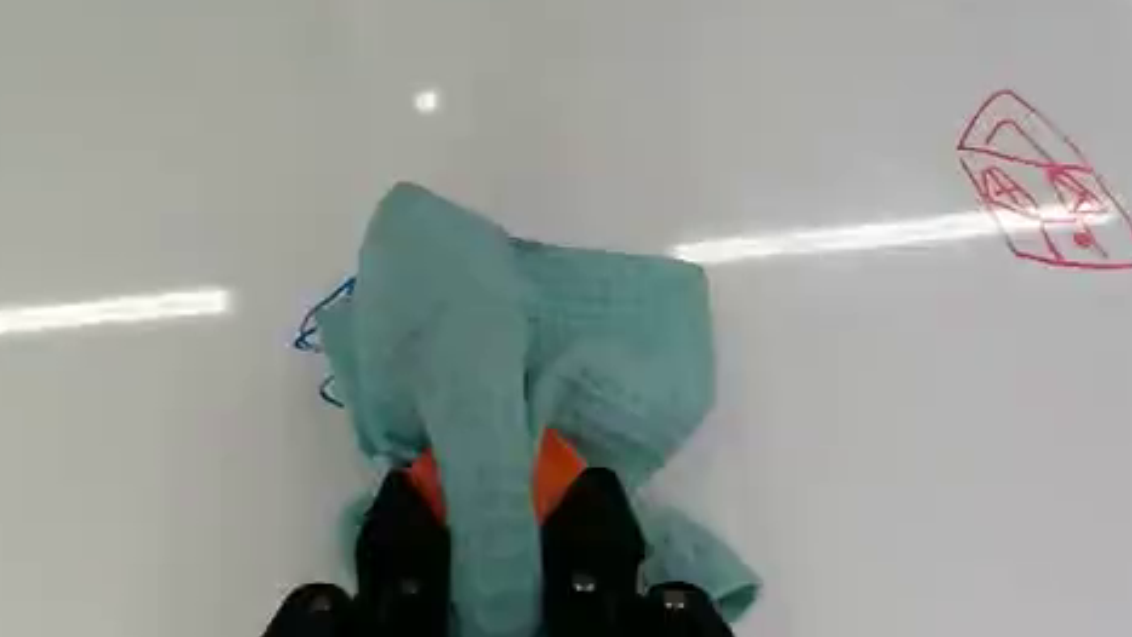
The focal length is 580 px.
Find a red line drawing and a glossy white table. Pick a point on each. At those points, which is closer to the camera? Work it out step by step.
Red line drawing: at (1053, 190), depth: about 26.9 cm
Glossy white table: at (61, 601), depth: about 21.4 cm
Depths: 21.4 < 26.9
Closer to the camera: glossy white table
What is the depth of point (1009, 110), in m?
0.28
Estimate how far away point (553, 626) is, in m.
0.12
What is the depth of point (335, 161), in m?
0.28
